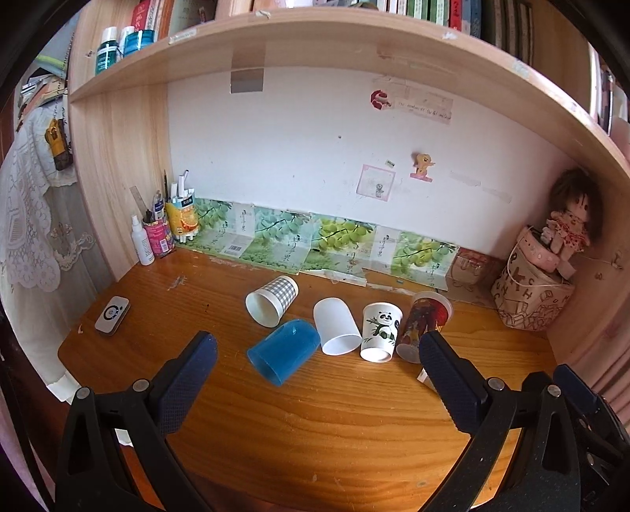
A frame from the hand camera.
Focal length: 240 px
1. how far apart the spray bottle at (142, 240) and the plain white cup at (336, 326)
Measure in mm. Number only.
493
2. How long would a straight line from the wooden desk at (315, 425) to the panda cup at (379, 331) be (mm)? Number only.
176
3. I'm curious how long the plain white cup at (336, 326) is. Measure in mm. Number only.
102
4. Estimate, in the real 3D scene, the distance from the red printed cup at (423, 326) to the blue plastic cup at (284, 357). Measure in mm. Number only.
233
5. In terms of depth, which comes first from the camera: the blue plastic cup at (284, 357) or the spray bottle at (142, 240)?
blue plastic cup
